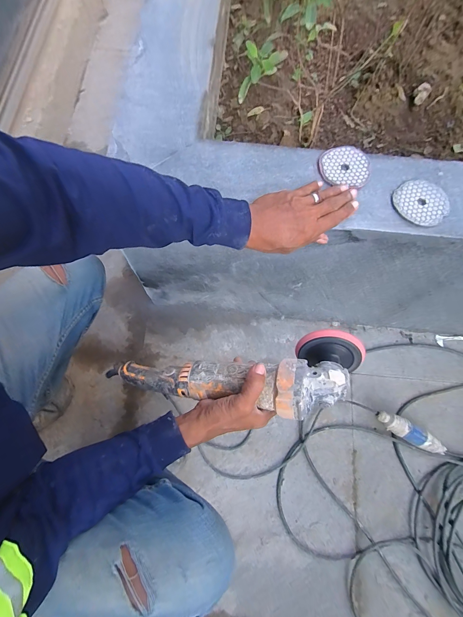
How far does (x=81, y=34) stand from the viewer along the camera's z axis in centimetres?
110.9

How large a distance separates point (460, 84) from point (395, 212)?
0.477 metres

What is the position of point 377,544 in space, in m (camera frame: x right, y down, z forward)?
(0.336, 0.552, 0.569)

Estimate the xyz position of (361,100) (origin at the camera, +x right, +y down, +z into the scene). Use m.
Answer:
(0.277, -0.440, 0.669)

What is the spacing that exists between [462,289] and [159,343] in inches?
28.11

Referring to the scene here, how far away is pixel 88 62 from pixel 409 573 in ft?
6.290

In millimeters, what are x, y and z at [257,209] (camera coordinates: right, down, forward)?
(35, -133, 406)

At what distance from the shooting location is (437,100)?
681 mm

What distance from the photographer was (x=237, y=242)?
1.291ft

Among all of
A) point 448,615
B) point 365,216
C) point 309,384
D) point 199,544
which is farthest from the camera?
point 448,615

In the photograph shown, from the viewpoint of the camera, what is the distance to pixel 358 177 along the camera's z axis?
18.76 inches

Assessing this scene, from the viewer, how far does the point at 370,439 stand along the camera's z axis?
0.679 meters

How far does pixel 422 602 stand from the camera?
0.537 m

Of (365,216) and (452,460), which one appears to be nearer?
(365,216)

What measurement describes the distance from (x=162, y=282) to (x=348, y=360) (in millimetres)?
456

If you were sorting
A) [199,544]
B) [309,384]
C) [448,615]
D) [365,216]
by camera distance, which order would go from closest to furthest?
[199,544] < [309,384] < [365,216] < [448,615]

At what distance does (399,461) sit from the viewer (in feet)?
2.181

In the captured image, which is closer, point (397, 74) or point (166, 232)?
point (166, 232)

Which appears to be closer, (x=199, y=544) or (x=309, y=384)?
(x=199, y=544)

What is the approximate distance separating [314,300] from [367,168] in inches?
11.44

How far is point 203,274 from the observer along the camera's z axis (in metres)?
0.611

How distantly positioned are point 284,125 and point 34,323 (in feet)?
2.135

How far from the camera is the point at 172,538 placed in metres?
0.253
